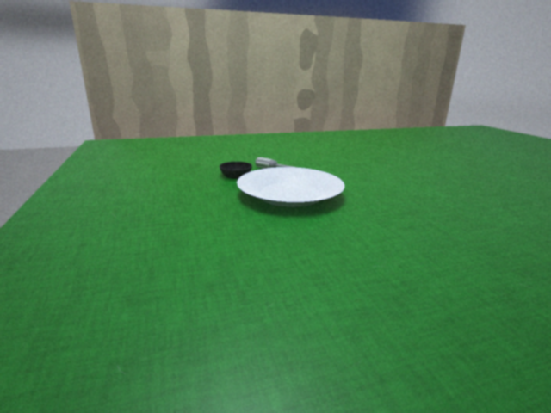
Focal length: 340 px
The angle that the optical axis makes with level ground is 23 deg.
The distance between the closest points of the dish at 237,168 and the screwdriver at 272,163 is 3 centimeters.
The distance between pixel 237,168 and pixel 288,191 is 13 centimeters.
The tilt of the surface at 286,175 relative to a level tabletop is 27 deg.
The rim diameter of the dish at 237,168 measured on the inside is 5 centimeters.
